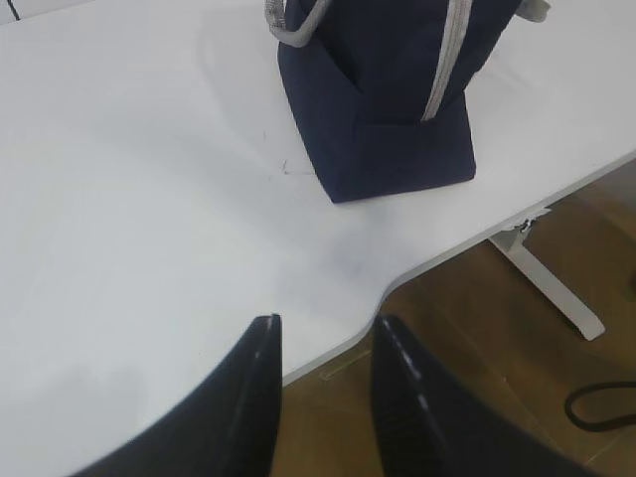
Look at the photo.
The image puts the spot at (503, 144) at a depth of 0.482 m.
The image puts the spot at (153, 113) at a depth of 0.534 m.
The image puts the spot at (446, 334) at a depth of 1.170 m.
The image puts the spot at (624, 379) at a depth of 1.088 m.
